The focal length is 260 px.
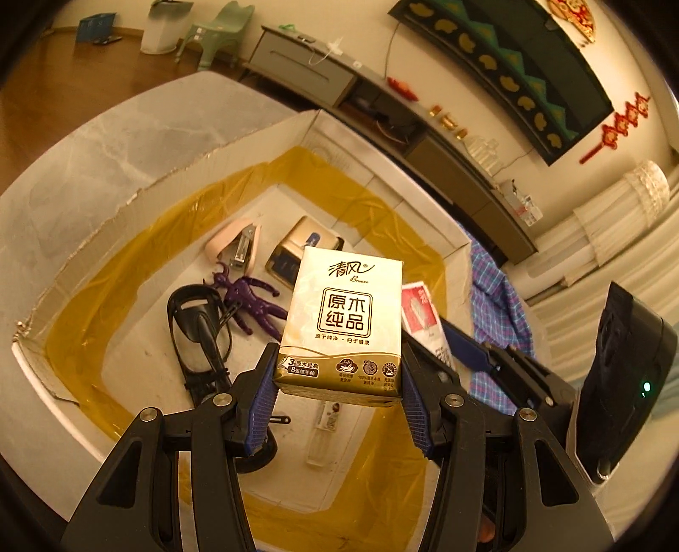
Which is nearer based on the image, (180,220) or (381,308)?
(381,308)

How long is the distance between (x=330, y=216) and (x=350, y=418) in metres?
0.228

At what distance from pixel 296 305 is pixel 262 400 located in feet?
0.150

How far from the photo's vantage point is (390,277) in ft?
0.416

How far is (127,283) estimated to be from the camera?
0.411 ft

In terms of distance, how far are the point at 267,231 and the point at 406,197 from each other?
0.152 m

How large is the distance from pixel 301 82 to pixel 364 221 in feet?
4.403

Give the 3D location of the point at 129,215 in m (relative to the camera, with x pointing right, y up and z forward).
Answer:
(-0.101, 0.032, 0.096)

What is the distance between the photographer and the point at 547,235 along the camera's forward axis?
1470 millimetres

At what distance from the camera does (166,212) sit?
12.7cm

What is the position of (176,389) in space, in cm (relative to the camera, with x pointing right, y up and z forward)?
(-12.3, -8.3, 16.2)

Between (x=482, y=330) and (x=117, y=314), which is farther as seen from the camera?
(x=482, y=330)

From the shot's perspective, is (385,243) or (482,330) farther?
(482,330)

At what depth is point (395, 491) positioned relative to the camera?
0.431ft

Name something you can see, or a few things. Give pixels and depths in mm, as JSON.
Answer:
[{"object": "stapler", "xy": [238, 251], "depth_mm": 224}]

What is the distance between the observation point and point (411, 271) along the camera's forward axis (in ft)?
1.058

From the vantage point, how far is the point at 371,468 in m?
0.167

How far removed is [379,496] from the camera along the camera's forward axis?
0.137 meters
